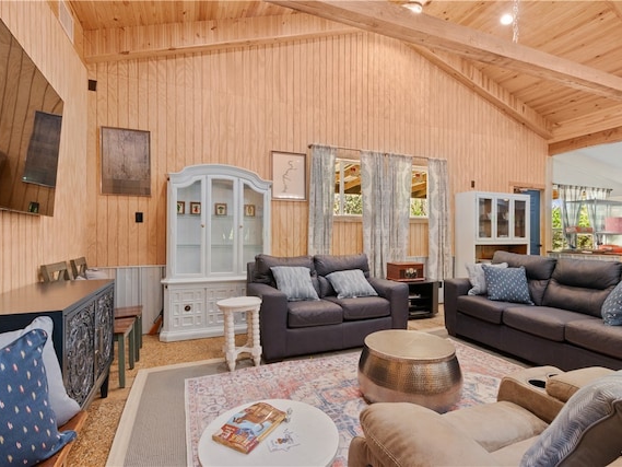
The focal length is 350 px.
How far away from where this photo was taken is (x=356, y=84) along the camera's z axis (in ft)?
16.5

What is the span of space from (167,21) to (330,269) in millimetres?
3230

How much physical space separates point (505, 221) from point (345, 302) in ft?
11.7

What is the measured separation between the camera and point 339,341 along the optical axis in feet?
10.9

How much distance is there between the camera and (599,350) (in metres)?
2.49

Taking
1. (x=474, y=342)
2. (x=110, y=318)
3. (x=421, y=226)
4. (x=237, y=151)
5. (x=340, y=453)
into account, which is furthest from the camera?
(x=421, y=226)

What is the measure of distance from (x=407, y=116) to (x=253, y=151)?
8.09ft

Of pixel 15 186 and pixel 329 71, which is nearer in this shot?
pixel 15 186

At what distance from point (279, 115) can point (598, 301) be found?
397 cm

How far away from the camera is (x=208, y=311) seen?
3.97 m

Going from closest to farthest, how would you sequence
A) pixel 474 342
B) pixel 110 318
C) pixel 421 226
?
pixel 110 318, pixel 474 342, pixel 421 226

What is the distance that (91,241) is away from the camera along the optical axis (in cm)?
393

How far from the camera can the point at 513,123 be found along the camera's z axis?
238 inches

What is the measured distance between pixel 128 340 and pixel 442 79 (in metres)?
5.60

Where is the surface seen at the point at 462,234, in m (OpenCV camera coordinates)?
(2.41, 0.02, 5.48)

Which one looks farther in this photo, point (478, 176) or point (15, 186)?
point (478, 176)

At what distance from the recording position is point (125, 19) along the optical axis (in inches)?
145

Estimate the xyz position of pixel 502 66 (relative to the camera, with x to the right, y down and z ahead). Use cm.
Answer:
(190, -166, 342)

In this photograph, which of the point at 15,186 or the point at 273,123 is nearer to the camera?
the point at 15,186

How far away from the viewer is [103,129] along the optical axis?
394 cm

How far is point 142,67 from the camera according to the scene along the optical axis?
4.07 meters

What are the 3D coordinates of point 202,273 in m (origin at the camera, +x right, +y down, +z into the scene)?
(-1.19, 0.45, 3.96)

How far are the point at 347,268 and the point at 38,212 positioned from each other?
2.82 m
